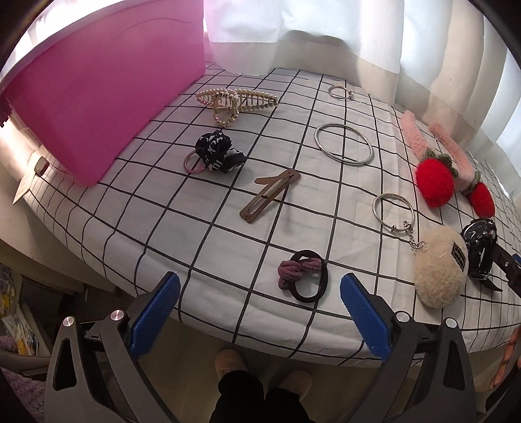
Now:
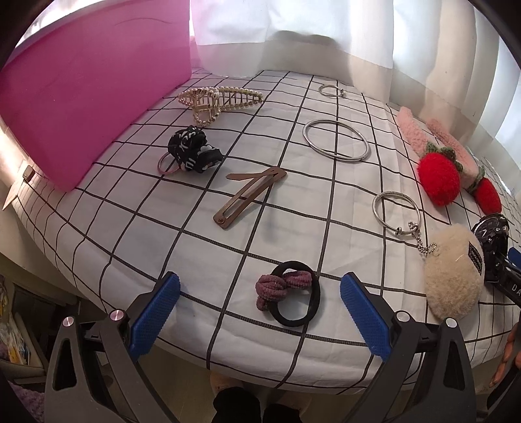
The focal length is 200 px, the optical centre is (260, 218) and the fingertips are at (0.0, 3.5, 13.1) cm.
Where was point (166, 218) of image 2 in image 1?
[197, 213]
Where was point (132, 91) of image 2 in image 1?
[151, 89]
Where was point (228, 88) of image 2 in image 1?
[246, 91]
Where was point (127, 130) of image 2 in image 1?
[147, 127]
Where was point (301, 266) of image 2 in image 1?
[313, 254]
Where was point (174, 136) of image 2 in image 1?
[202, 140]
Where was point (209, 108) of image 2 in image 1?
[229, 110]
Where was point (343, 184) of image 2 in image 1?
[348, 186]
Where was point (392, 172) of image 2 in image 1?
[392, 175]
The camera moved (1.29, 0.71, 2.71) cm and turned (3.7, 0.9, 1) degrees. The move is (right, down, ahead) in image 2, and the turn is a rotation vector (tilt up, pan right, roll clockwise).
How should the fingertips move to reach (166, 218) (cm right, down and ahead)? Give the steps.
In image 1: (197, 213)
Lens distortion: too large to triangulate
Depth ≈ 13.6 cm
Right of the camera ≈ -7.0 cm
Down from the camera ≈ 0.0 cm
Offset = (right, down, depth) - fingertips = (-7.0, 0.0, 13.6) - (0.0, 3.5, 13.1) = (-7.0, -3.5, 0.5) cm
Between the fingers? no
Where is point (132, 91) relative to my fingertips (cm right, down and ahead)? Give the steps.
In image 1: (151, 89)
Lens distortion: too large to triangulate
Depth ≈ 18.0 cm
Right of the camera ≈ -16.7 cm
Down from the camera ≈ -16.5 cm
Offset = (right, down, depth) - fingertips = (-16.7, -16.5, 18.0) - (0.0, 3.5, 13.1) = (-16.7, -20.0, 4.9) cm
Between the fingers? no
